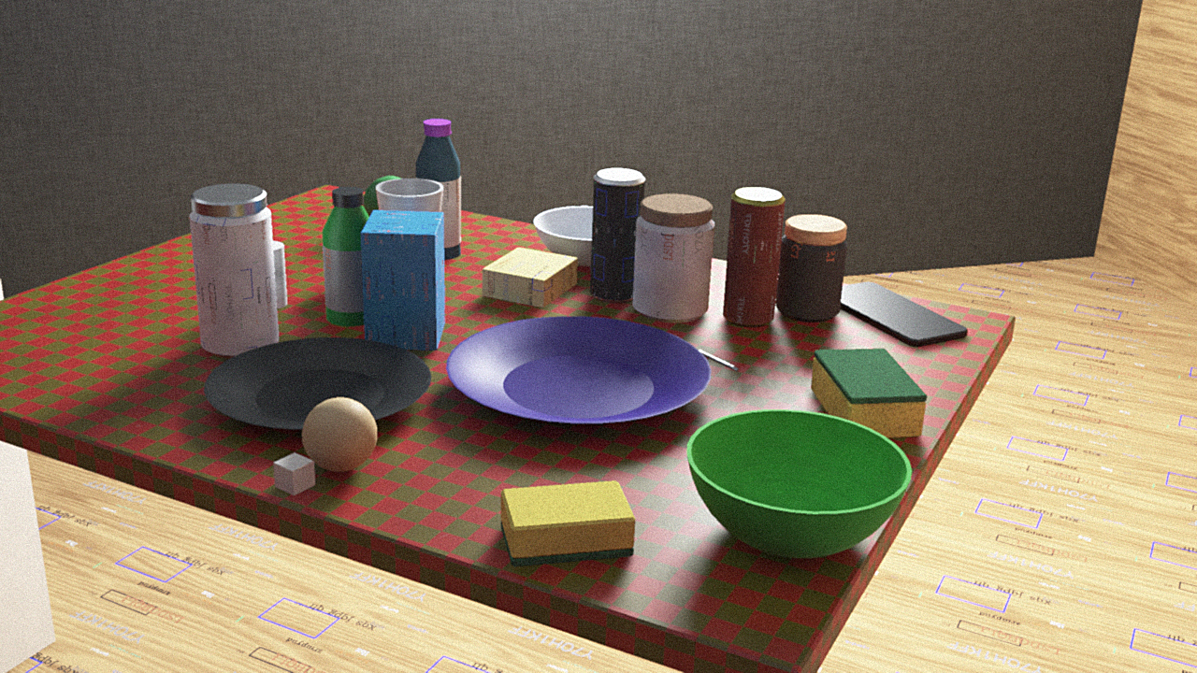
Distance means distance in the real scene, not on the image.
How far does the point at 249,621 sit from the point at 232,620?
0.032 m

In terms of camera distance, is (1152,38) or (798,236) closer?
(798,236)

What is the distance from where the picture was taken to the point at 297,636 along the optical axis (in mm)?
2339

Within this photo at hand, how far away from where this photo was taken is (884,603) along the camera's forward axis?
250.1 cm

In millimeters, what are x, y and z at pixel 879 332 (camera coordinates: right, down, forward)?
(285, -4, 1299)

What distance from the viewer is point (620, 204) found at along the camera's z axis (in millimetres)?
1305

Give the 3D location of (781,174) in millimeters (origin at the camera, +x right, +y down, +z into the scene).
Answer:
(581, -515, 4066)

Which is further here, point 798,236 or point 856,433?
point 798,236

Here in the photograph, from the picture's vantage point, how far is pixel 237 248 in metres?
1.139

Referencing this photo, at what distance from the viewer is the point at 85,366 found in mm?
1156

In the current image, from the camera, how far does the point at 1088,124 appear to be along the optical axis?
435.1 cm

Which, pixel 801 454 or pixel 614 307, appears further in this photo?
pixel 614 307

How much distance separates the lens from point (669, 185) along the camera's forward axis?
3.962 meters

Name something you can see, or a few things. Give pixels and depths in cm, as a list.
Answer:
- sponge (869, 391): 106.9 cm
- plate (314, 378): 114.1 cm

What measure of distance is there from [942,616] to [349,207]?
1667 millimetres

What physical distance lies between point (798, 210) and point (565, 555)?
3368mm

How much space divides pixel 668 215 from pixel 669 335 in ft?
0.420

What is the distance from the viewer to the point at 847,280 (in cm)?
424.4
